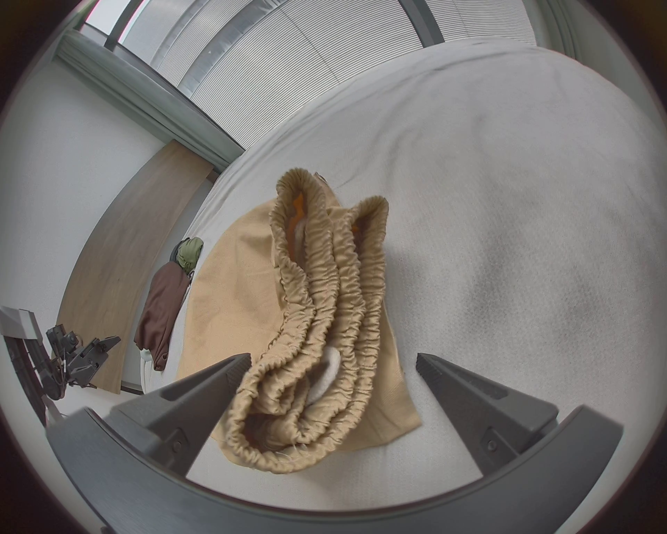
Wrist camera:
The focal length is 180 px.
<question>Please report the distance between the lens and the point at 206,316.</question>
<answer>15.7 cm</answer>
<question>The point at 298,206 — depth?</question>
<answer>9.8 cm</answer>
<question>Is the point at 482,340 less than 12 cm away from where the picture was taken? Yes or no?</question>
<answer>yes</answer>
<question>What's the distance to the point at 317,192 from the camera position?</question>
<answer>9.3 cm</answer>
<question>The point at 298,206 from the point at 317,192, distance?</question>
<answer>1.4 cm</answer>
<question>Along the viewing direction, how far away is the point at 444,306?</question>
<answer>8.9 cm</answer>
